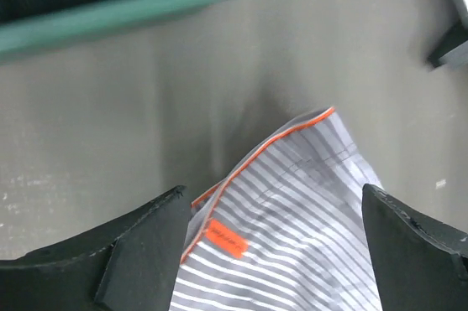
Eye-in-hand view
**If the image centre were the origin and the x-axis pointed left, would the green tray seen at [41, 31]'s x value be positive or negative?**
positive

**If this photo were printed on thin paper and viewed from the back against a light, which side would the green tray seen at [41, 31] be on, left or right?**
right

